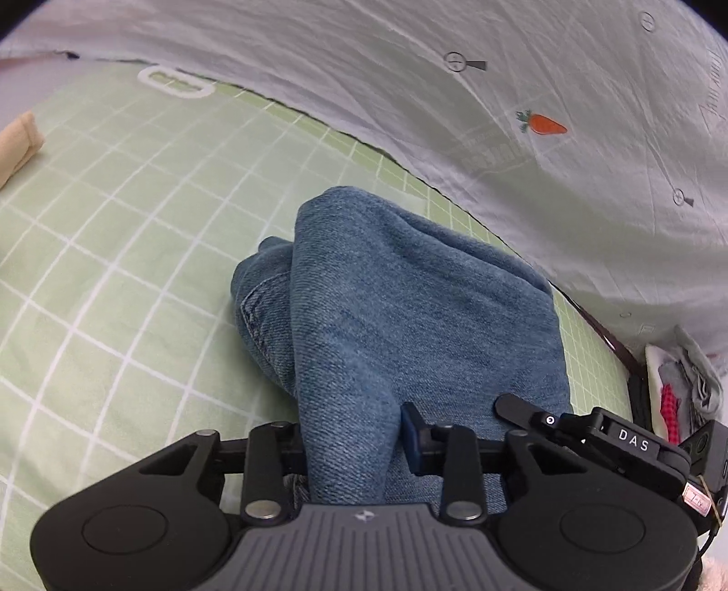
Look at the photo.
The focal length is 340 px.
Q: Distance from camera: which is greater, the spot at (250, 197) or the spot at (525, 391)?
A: The spot at (250, 197)
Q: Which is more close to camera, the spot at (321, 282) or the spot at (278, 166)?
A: The spot at (321, 282)
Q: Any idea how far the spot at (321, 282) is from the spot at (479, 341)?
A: 0.095 metres
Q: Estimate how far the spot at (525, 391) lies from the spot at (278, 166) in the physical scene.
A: 0.269 metres
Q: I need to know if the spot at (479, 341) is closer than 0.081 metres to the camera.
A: No
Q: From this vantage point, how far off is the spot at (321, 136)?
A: 0.337 metres
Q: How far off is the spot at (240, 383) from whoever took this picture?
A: 0.178 metres
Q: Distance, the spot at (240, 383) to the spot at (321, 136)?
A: 0.296 metres
